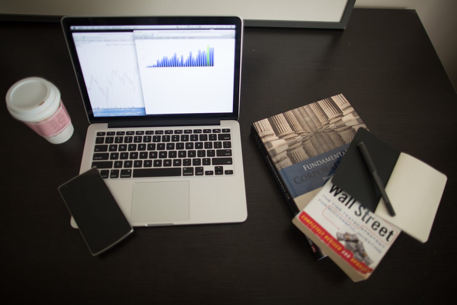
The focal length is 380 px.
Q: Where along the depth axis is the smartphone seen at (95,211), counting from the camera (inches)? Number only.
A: 26.1
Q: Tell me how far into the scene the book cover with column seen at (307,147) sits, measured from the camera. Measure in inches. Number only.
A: 28.7
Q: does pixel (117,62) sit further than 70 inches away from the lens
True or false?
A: False
